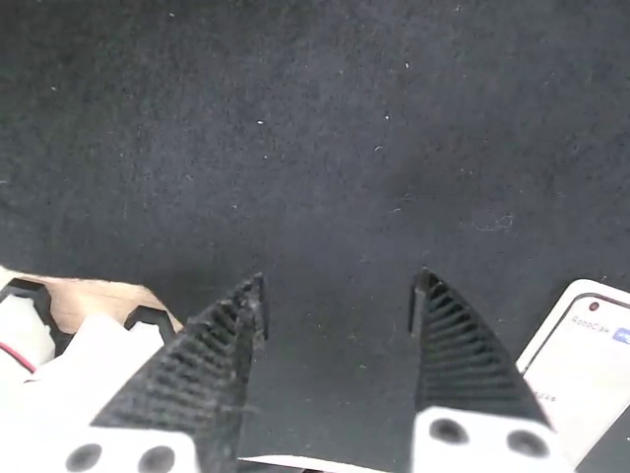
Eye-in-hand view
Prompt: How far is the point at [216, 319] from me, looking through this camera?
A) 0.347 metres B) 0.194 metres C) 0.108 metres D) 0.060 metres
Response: C)

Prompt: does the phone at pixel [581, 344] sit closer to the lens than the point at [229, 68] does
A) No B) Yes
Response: A)

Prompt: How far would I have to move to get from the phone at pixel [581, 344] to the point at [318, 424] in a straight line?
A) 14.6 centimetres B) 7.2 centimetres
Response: A)

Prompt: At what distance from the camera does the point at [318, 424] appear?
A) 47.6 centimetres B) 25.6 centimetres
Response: B)

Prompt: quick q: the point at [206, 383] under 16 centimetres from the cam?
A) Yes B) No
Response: A)

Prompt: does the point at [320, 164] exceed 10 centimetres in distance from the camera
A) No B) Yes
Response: B)

